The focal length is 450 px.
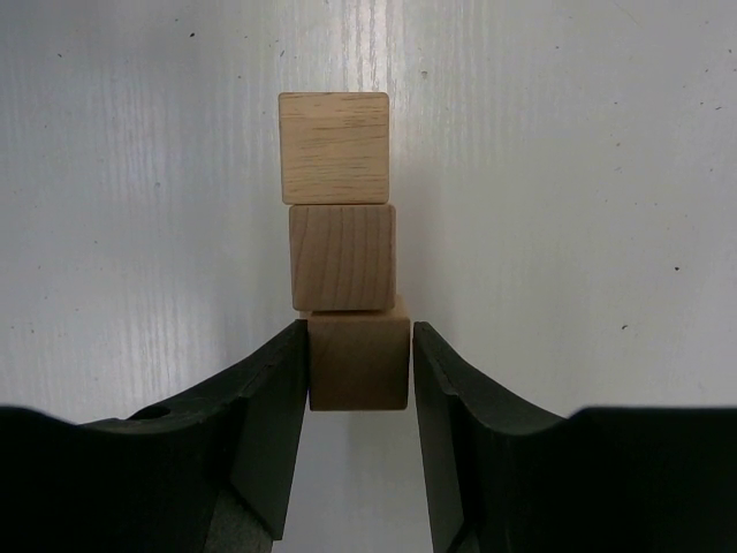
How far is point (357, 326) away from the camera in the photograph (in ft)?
0.43

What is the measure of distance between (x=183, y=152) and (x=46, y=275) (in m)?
0.07

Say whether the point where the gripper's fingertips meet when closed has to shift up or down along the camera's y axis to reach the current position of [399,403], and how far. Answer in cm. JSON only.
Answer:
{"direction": "down", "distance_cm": 2.0}

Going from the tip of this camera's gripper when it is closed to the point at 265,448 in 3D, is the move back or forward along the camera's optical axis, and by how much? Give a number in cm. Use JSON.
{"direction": "back", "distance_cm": 5.7}

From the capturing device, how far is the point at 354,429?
0.18 metres

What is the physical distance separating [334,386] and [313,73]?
4.23 inches

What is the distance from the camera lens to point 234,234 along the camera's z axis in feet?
0.55

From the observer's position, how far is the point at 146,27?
153 millimetres

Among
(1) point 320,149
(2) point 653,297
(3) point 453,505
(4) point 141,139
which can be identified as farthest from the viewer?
(2) point 653,297

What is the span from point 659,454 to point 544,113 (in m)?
0.16

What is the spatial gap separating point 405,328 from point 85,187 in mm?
128

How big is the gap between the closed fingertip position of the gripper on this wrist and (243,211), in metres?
0.06

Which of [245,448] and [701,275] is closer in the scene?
[245,448]

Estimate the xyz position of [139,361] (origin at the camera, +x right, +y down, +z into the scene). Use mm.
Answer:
(-93, 34, 175)

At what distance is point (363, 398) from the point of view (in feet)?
0.44

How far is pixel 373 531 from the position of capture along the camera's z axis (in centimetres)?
19.4

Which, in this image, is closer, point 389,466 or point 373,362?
point 373,362

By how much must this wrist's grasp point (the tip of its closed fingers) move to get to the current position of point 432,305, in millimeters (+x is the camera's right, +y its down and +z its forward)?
(27, -6, 28)

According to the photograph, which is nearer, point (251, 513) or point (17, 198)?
point (251, 513)

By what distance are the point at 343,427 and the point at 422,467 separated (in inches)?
1.48

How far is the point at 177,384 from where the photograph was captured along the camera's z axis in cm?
17.8

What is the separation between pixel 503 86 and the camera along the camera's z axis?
0.533ft

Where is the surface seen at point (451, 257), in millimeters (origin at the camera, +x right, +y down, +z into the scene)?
(28, -6, 173)

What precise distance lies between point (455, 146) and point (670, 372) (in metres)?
0.13

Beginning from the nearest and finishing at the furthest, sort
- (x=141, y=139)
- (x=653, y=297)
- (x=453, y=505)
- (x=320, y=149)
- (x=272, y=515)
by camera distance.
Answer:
(x=453, y=505) → (x=272, y=515) → (x=320, y=149) → (x=141, y=139) → (x=653, y=297)

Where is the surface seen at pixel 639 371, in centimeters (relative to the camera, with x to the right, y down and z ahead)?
(10.8, 4.1, 18.6)

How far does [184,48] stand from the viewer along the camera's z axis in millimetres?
155
